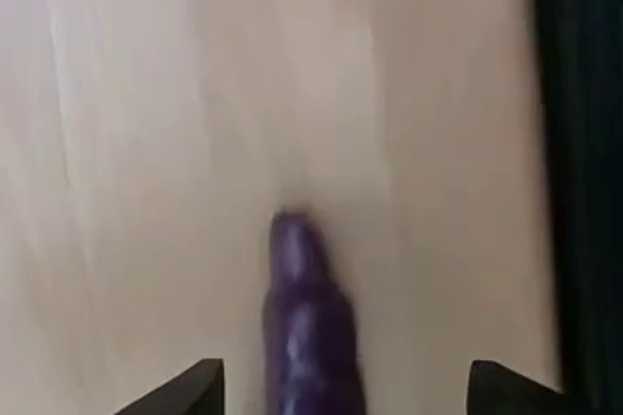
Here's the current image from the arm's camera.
### In the end effector frame, what up/down move lines me up with the long eggplant @ (311, 387), in inches?
1.0 inches down

### Along the approach axis only, how far from the fingertips to the long eggplant @ (311, 387), in inches?
1.7 inches

